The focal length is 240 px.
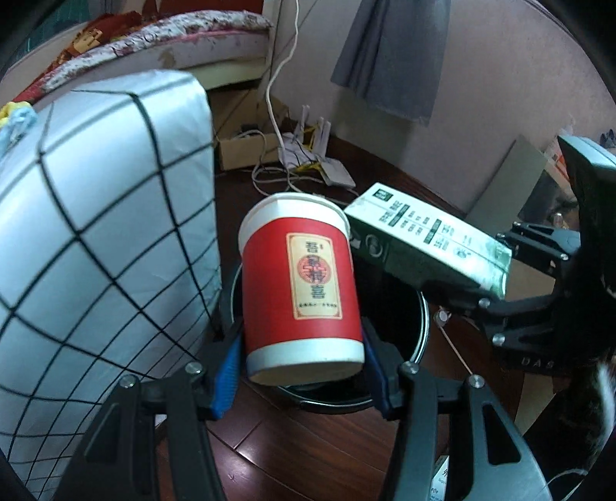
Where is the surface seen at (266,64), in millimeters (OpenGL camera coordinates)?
(-138, 788, -683)

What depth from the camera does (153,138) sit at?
72 millimetres

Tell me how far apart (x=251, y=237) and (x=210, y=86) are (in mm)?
799

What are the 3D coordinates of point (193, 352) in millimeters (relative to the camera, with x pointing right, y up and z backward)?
(-126, -105, -240)

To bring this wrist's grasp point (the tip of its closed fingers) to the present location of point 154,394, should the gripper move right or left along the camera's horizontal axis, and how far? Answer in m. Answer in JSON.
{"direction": "left", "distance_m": 0.052}

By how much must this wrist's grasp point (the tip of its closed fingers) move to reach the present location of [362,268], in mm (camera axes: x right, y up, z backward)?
(94, 26, -222)

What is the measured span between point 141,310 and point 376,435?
0.463 m

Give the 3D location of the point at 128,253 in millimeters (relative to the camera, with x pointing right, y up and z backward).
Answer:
(-84, 5, -92)

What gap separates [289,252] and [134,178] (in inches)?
2.91

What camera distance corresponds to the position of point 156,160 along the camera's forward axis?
0.079 m

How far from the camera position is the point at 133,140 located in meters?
0.065

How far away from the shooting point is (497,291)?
0.346 feet

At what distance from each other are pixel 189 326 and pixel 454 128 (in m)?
0.829

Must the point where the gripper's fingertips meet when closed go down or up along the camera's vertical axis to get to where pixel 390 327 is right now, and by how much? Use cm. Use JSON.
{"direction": "down", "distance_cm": 6.5}

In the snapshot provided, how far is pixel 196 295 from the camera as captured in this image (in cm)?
17.9

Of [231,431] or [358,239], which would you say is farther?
[231,431]

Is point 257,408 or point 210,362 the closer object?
point 210,362

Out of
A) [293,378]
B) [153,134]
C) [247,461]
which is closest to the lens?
[153,134]

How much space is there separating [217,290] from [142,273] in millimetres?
114

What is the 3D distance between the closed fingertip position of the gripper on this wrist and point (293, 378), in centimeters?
4.0

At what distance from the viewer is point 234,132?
2.691ft

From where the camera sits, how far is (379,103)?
0.489 meters

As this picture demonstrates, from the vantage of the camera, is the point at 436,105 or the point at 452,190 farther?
the point at 452,190

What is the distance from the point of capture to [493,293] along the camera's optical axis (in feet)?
0.342

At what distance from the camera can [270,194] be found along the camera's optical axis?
0.685m

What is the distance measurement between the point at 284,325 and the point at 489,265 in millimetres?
136

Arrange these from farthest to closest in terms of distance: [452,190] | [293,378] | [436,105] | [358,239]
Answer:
1. [452,190]
2. [436,105]
3. [358,239]
4. [293,378]
